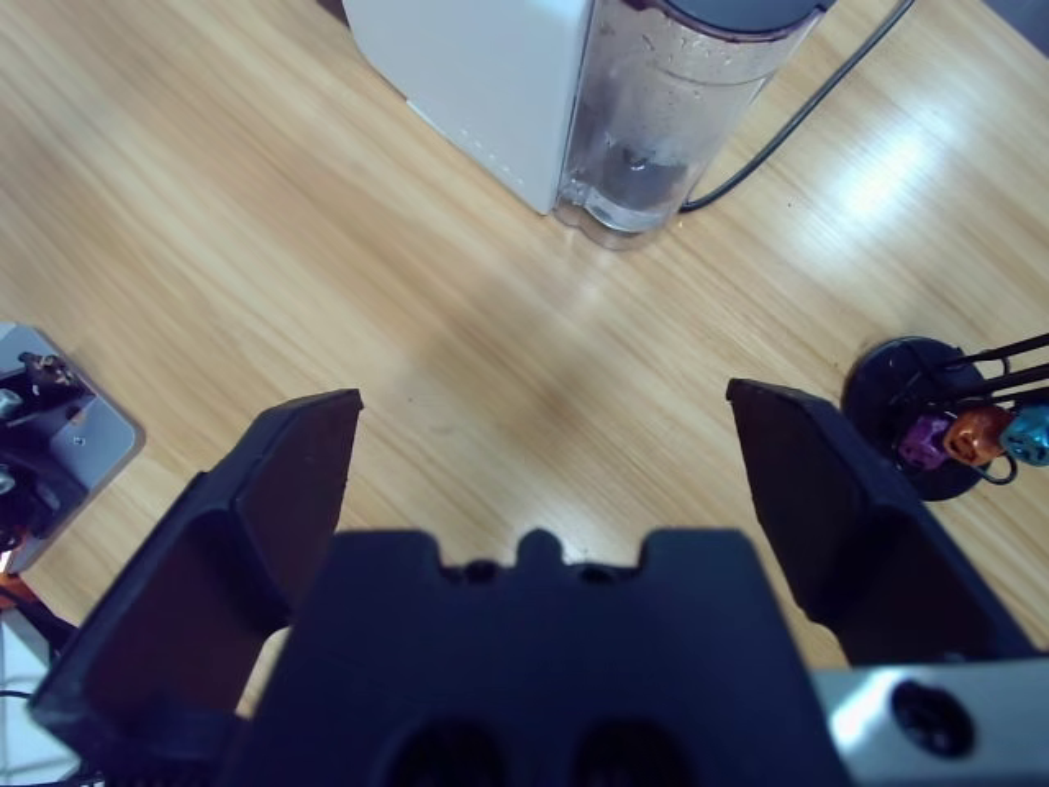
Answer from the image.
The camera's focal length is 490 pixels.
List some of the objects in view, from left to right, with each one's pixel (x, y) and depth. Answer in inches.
- gray metal plate: [100, 440], 11.0 in
- white coffee machine: [602, 117], 9.0 in
- black capsule holder stand: [897, 382], 12.6 in

